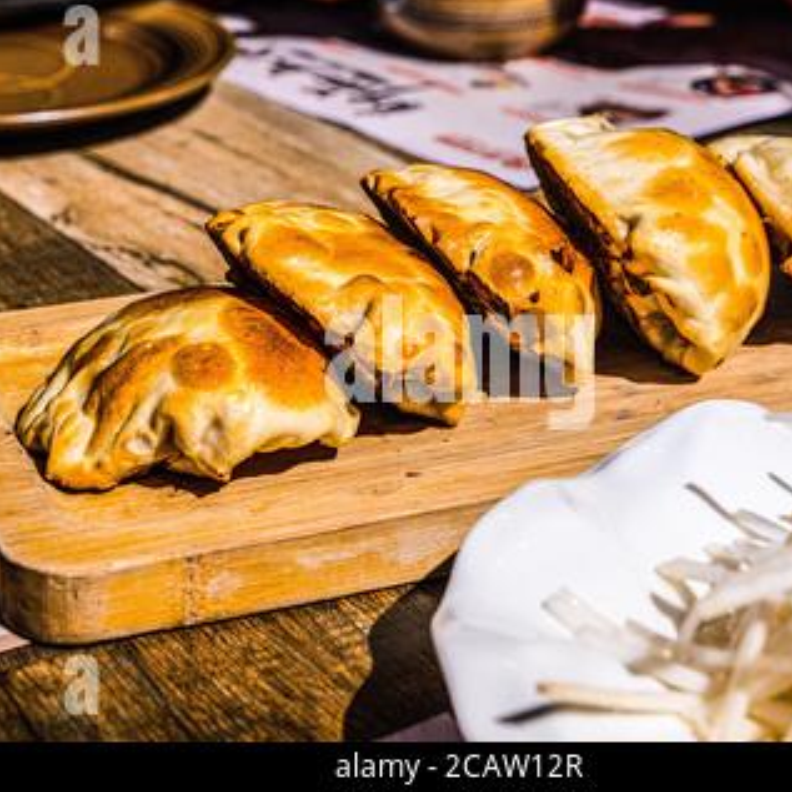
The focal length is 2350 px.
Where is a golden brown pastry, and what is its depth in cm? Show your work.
Position in the image: (181, 393)
Opposite edges: (18, 418), (326, 373)
Size in pixels = sqrt((326 - 18)^2 + (418 - 373)^2) = 311 px
Actual size: about 10.7 cm
Distance = focal length * actual size / size in pixels = 2350 * 10.7 / 311 = 80.9 cm
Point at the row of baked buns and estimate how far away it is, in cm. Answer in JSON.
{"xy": [458, 268], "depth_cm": 86.1}
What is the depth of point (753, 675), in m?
0.68
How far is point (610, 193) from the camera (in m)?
0.88
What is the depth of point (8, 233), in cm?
109.7
